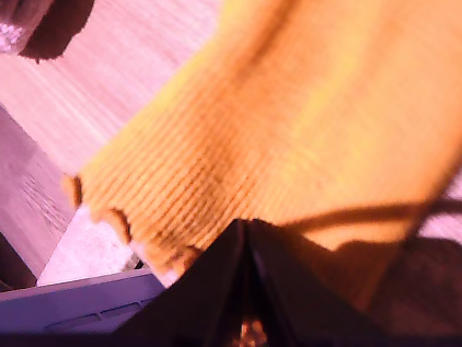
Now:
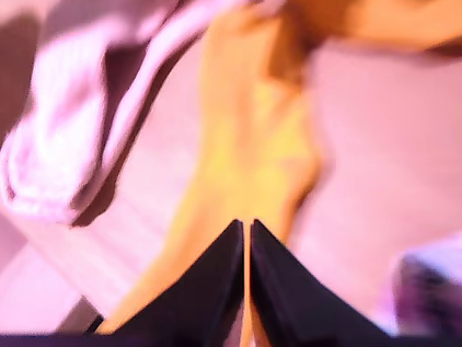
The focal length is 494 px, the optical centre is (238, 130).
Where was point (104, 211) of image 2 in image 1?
[81, 27]
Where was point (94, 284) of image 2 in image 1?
[79, 157]
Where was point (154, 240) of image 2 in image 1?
[168, 74]
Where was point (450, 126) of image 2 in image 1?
out of view
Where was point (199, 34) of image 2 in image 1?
out of view
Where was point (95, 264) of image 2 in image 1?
[78, 123]
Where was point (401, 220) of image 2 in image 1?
out of view
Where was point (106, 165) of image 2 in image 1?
out of view
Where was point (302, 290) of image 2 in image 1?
on the gripper
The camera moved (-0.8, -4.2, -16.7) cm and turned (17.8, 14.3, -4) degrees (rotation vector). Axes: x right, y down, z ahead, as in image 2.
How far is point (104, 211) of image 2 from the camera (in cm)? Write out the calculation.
Same point in image 1: (81, 27)
Lens distortion: small
With the camera's turn undone = (81, 27) rotated by (-17.8, -14.3, 4) degrees = (-62, 163)
Disparity in x = -62 - 104 = -166 px
Pixels from centre = -62 - 238 = -300 px
Depth = (focal length · move right - pixels from centre · move ahead) / disparity = (494 · (-0.8) - (-300) · (-16.7)) / (-166) = (-395.2 - 5010) / (-166) = -5405.2 / (-166) = 32.6 cm
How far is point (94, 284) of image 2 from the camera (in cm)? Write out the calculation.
Same point in image 1: (79, 157)
Lens distortion: small
With the camera's turn undone = (79, 157) rotated by (-17.8, -14.3, 4) degrees = (-99, 315)
Disparity in x = -99 - 94 = -193 px
Pixels from centre = -99 - 238 = -337 px
Depth = (focal length · move right - pixels from centre · move ahead) / disparity = (494 · (-0.8) - (-337) · (-16.7)) / (-193) = (-395.2 - 5627.9) / (-193) = -6023.1 / (-193) = 31.2 cm
